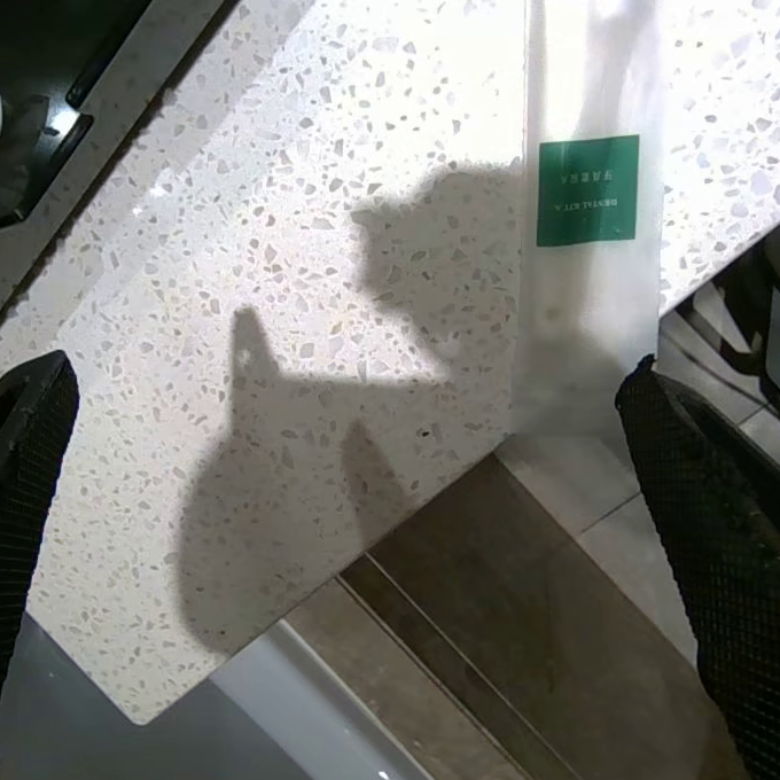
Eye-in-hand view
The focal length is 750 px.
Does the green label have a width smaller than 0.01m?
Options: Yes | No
No
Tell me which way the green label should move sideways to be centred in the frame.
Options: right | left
left
